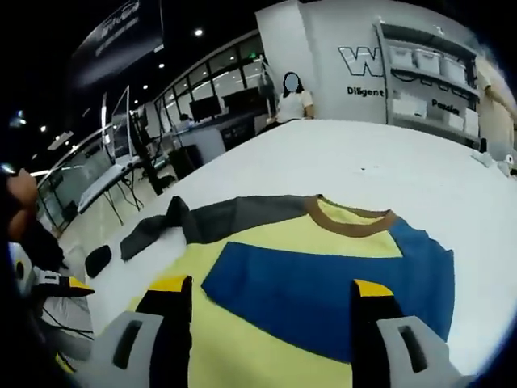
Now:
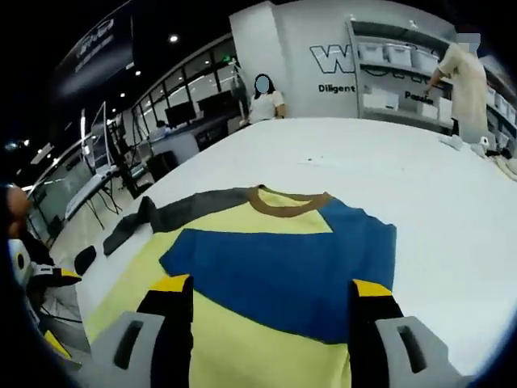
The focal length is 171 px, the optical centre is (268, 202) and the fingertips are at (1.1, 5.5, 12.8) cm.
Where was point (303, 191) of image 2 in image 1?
[365, 207]
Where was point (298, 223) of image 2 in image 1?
[368, 245]
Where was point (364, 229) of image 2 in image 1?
[428, 254]
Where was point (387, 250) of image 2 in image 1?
[448, 279]
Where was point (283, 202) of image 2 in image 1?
[349, 218]
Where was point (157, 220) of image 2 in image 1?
[192, 226]
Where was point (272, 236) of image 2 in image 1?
[340, 259]
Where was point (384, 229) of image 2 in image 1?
[445, 256]
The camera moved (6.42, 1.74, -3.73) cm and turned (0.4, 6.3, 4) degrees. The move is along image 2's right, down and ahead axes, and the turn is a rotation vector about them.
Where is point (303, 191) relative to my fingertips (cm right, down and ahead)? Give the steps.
Match in image 1: (365, 207)
Lens distortion: too large to triangulate
Estimated depth ~ 29.1 cm
Right of the camera ~ 6.1 cm
Down from the camera ~ -1.8 cm
Offset = (right, down, depth) - fingertips = (6.1, -1.8, 29.1) - (1.1, 5.5, 12.8) = (5.0, -7.3, 16.3) cm
Is that point where the fingertips would close? no
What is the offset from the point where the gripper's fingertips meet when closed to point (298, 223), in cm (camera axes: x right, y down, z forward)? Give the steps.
Match in image 1: (368, 245)
Lens distortion: too large to triangulate
Estimated depth ~ 22.6 cm
Right of the camera = (x - centre x) * depth / focal length = (298 - 268) * 22.6 / 171 = 4.0 cm
Down from the camera = (y - centre y) * depth / focal length = (223 - 202) * 22.6 / 171 = 2.8 cm
Offset = (right, down, depth) - fingertips = (4.0, 2.8, 22.6) - (1.1, 5.5, 12.8) = (2.9, -2.7, 9.8) cm
Is that point where the fingertips would close? no
